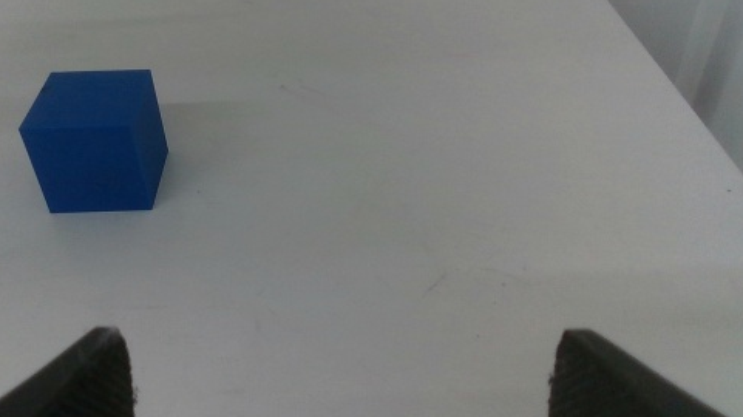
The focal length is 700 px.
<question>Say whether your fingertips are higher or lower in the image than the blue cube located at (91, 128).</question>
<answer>lower</answer>
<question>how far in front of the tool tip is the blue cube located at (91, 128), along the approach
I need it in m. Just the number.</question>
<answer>0.203</answer>
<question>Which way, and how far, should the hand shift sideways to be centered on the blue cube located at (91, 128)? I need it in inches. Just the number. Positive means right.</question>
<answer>-4.1</answer>
